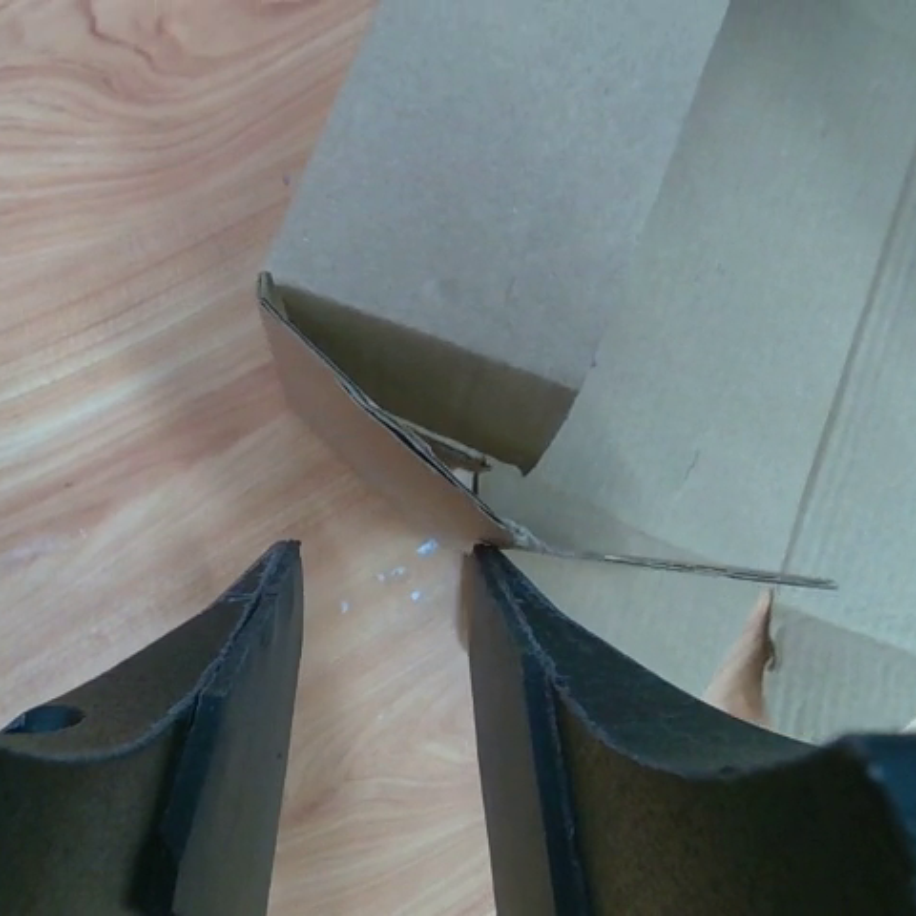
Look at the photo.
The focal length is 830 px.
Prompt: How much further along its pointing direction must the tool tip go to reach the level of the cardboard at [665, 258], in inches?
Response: about 4.2 in

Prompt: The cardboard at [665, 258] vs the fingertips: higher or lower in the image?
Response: higher

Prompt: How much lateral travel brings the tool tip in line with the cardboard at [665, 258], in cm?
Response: right by 7.6 cm

